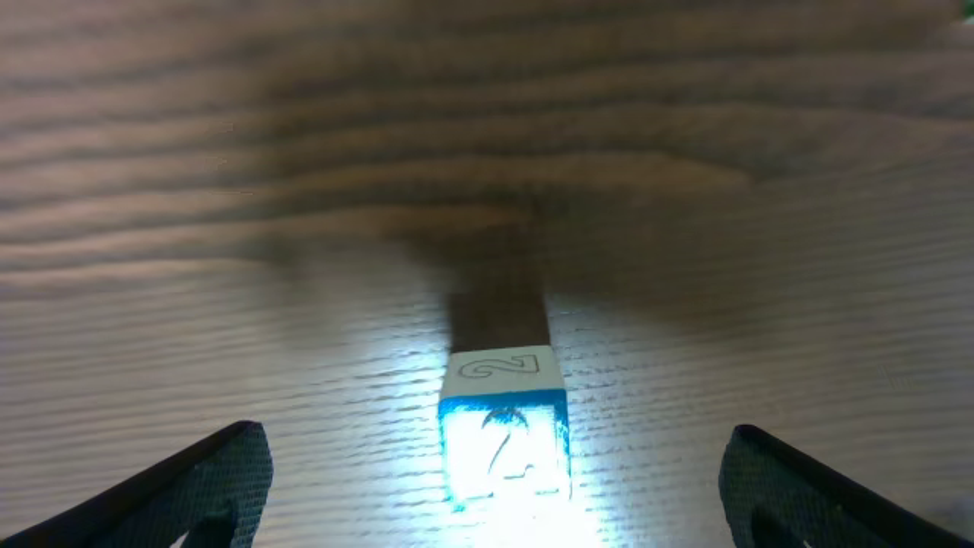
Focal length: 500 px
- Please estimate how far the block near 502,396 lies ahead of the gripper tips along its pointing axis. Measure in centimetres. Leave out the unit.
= 1.7
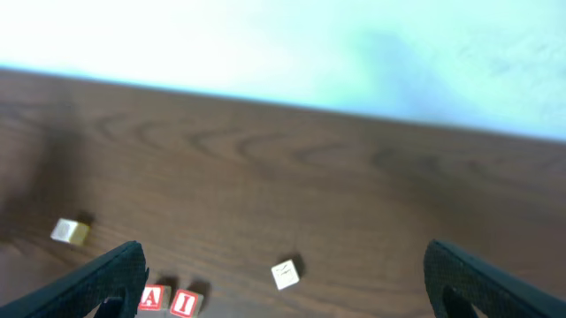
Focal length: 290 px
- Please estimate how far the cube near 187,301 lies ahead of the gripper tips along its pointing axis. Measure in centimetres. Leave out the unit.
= 19.7
